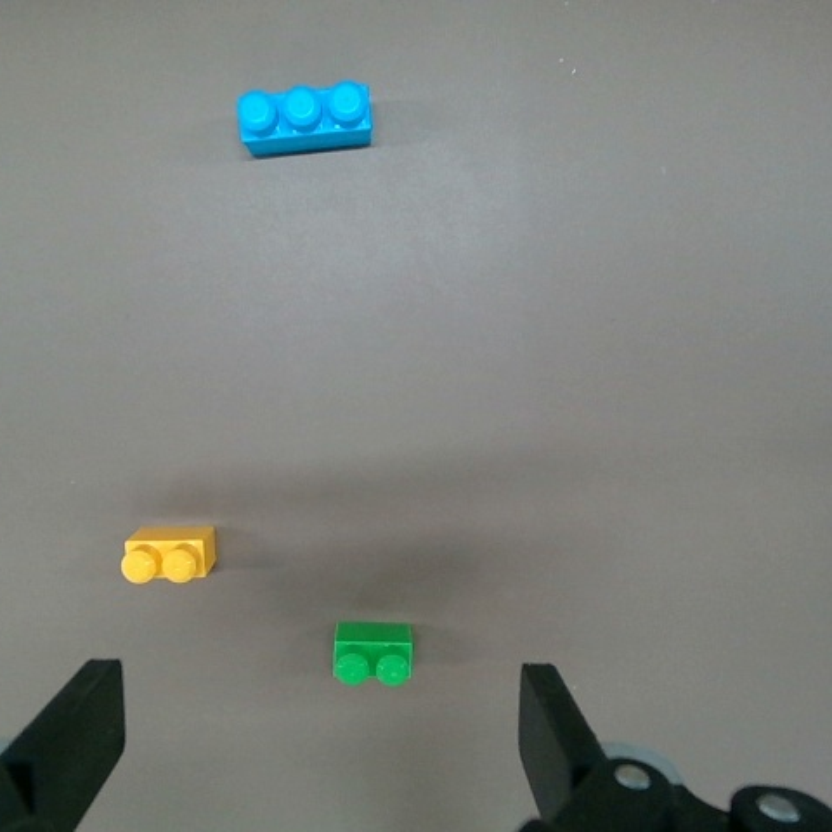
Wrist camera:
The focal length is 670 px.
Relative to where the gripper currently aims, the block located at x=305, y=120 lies three centimetres to the left and twenty-five centimetres up.
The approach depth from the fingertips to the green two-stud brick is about thirty-six centimetres.
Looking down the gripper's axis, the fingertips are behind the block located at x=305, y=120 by thirty-three centimetres.
